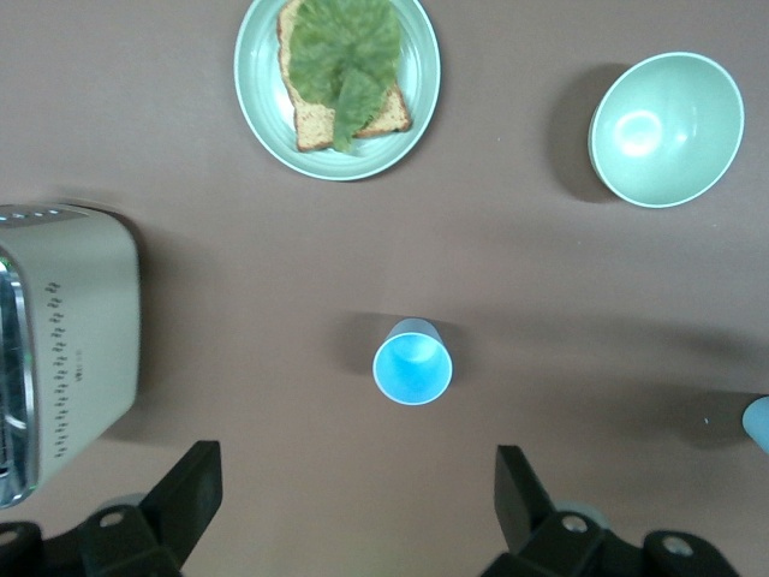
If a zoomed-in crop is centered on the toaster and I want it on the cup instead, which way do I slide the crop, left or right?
right
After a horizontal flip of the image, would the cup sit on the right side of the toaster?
no
